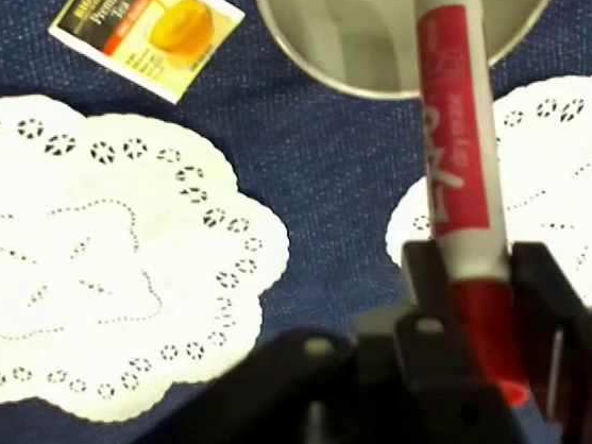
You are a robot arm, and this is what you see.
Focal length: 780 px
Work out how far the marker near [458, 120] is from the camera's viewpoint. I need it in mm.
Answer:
180 mm.
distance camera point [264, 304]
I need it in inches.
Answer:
Roughly 18.5 in.
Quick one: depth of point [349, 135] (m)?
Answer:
Around 0.395 m.
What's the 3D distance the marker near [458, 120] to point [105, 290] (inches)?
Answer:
I get 12.2 in.
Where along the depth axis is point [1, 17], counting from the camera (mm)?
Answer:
Point [1, 17] sits about 330 mm away.
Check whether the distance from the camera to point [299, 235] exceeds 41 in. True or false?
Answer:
false
